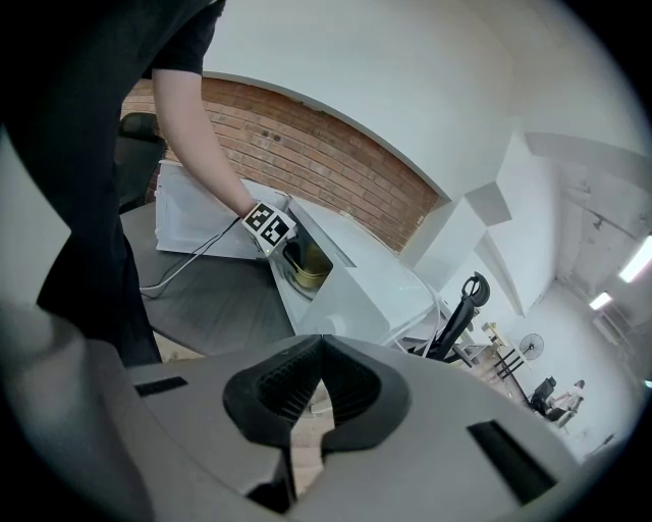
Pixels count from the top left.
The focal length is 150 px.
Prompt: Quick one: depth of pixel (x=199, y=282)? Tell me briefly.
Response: Depth: 332 mm.

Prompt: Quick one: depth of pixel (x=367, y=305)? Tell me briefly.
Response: Depth: 171 mm.

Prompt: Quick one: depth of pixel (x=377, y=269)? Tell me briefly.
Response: Depth: 258 mm.

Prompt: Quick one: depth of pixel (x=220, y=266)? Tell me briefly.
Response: Depth: 411 mm.

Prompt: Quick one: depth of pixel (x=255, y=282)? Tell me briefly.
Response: Depth: 436 mm.

